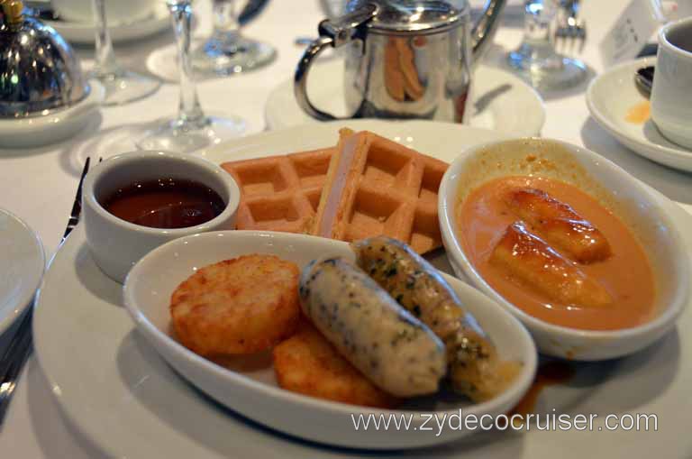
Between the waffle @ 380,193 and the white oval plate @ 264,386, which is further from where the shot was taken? The waffle is further.
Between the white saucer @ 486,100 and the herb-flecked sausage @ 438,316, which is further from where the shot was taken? The white saucer is further.
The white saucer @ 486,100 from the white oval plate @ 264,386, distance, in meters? ~0.360 meters
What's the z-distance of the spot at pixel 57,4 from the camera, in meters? The depth is 0.729 meters.
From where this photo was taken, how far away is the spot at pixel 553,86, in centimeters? The spot at pixel 553,86 sits about 70.1 centimeters away.
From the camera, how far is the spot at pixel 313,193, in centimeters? 49.3 centimeters, roughly.
